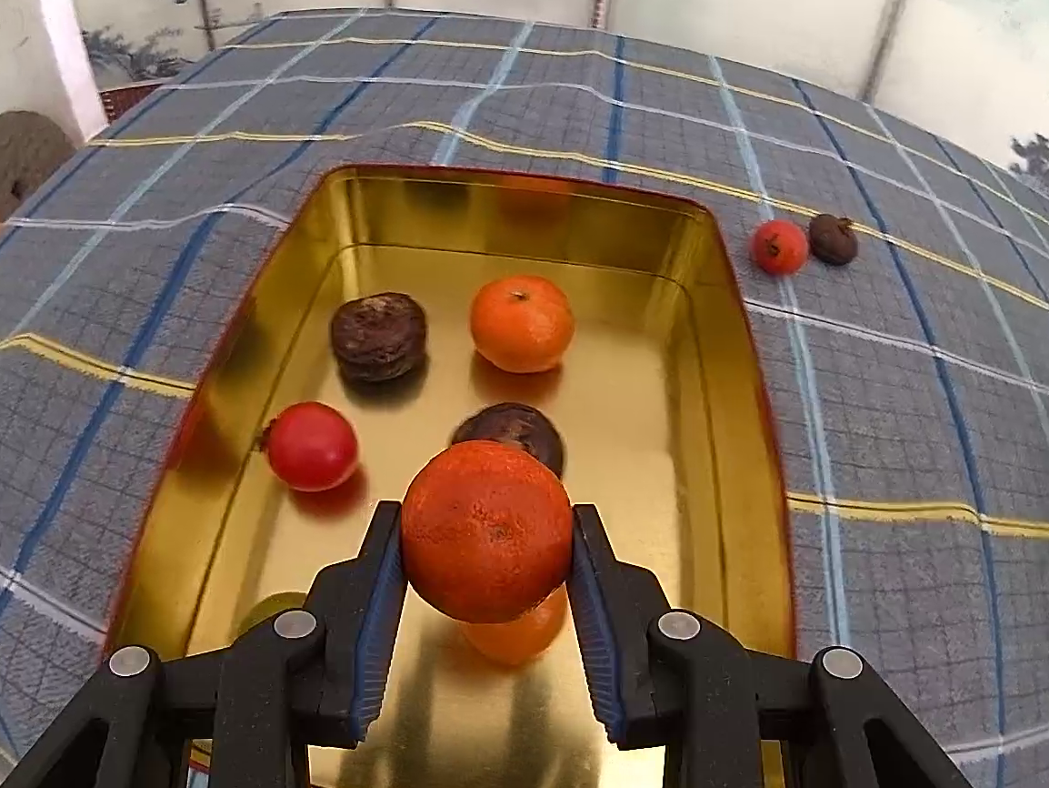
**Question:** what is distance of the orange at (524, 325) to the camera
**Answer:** 207 millimetres.

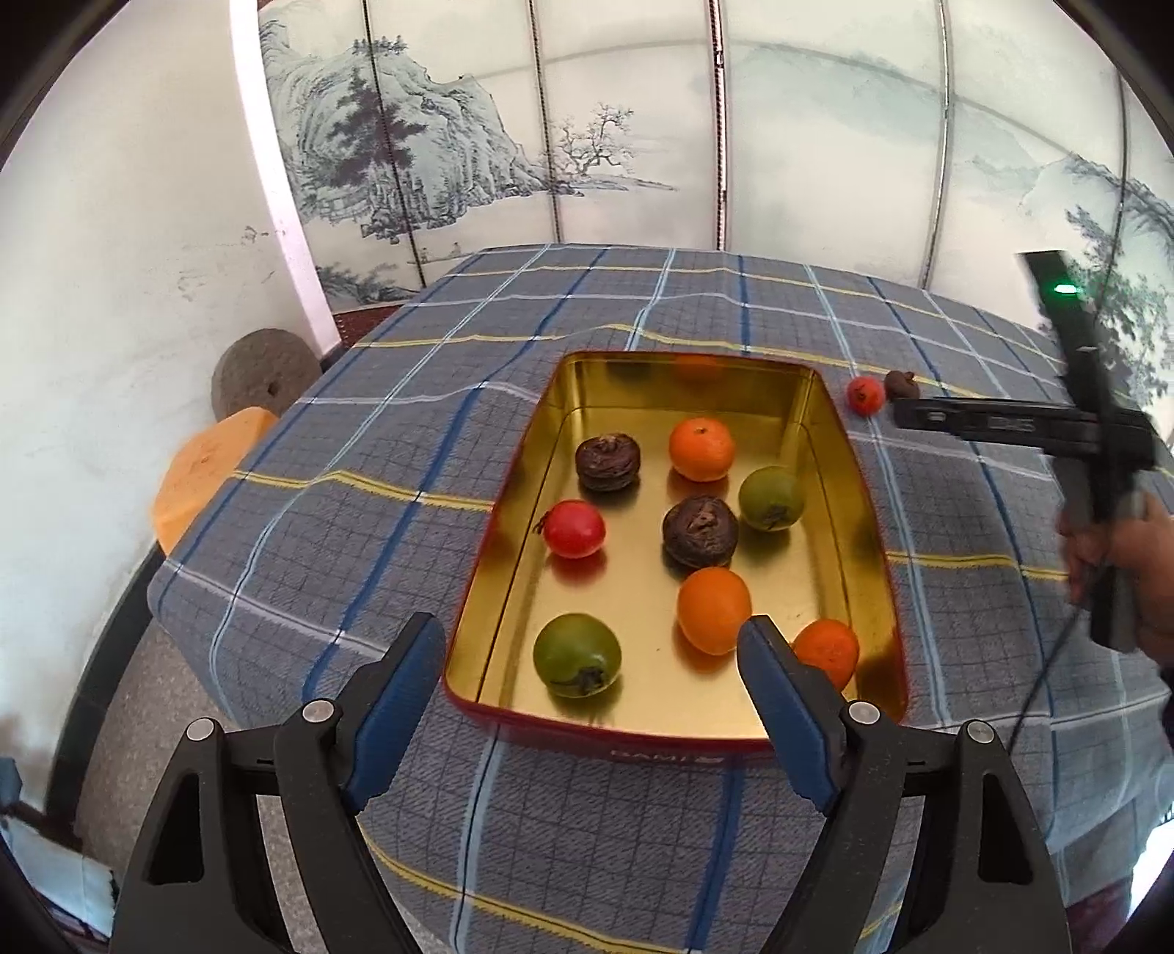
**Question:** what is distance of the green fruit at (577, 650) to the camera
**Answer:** 170 millimetres.

